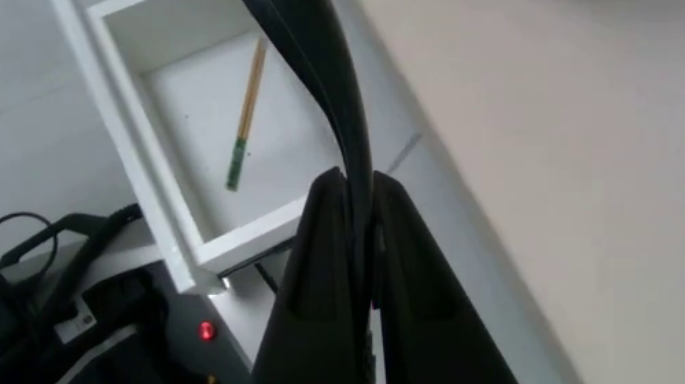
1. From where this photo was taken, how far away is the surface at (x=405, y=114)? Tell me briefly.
It's about 32.4 centimeters away.
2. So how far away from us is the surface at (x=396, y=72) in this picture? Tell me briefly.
Depth: 32.5 centimeters.
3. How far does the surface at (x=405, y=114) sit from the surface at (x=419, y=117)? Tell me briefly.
Close to 1.0 centimeters.
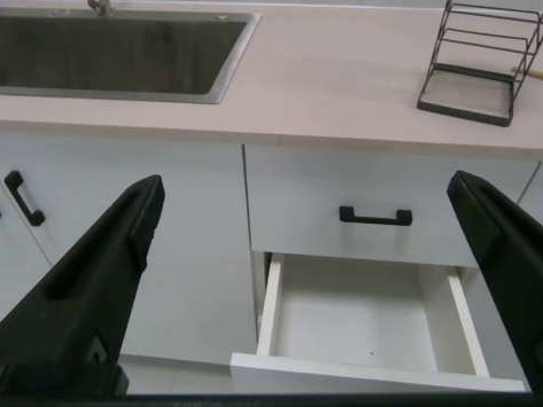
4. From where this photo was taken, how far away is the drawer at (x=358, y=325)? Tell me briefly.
It's about 70.7 centimeters away.
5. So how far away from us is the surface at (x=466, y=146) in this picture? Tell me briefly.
Depth: 43.8 centimeters.
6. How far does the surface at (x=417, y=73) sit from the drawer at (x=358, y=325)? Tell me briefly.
Close to 46.0 centimeters.
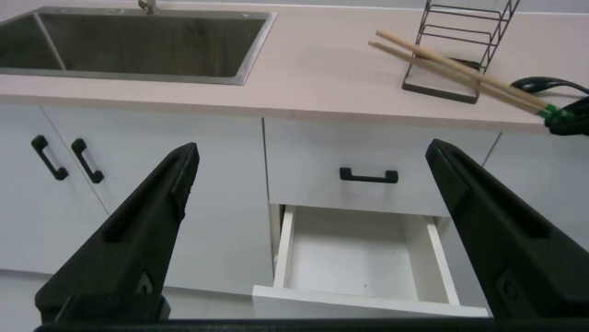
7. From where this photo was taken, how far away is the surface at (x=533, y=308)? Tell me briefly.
It's about 7.3 centimeters away.
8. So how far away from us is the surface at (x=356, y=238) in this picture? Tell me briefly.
Depth: 76.7 centimeters.
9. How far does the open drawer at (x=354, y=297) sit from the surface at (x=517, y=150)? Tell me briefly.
Close to 35.7 centimeters.
